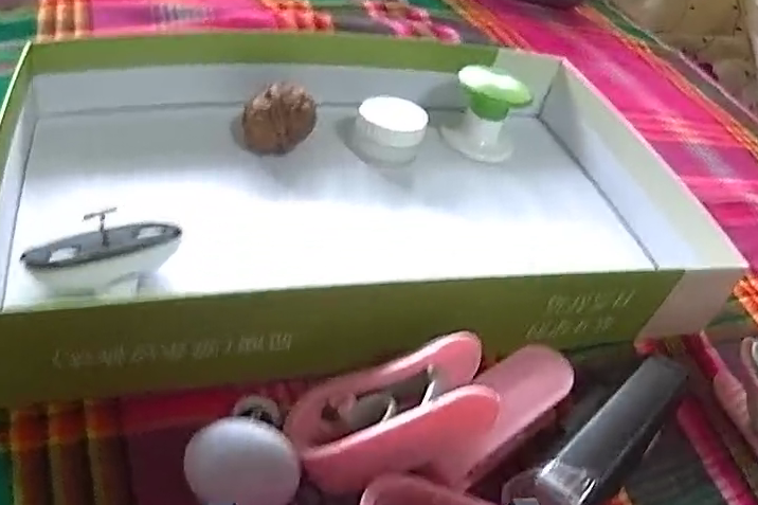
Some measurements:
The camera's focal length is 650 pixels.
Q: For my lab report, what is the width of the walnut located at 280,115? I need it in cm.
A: About 2.7 centimeters.
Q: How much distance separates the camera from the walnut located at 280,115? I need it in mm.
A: Looks like 224 millimeters.
